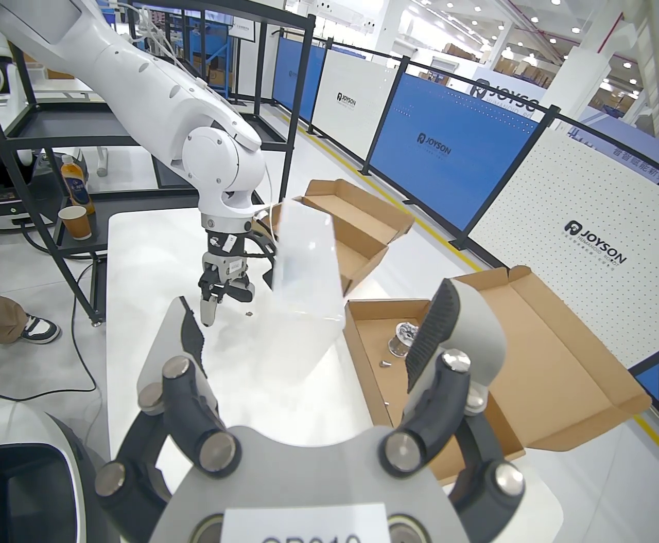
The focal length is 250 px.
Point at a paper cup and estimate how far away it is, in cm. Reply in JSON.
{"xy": [72, 221], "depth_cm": 74.1}
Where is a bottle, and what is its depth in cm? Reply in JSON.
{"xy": [74, 183], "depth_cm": 80.4}
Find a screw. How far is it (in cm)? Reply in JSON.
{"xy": [382, 362], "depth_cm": 47.4}
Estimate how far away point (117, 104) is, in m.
0.281
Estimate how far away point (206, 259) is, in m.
0.371
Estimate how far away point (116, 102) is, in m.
0.280
